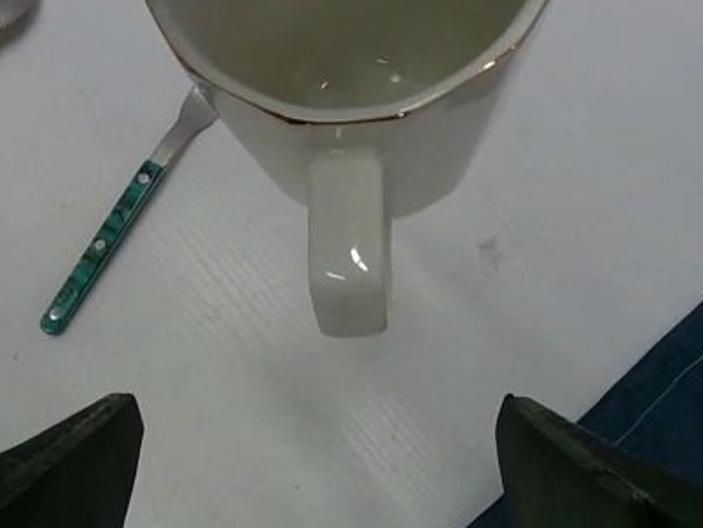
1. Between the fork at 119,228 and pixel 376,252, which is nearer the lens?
pixel 376,252
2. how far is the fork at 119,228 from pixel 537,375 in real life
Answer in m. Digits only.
0.248
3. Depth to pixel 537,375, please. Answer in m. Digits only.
0.380
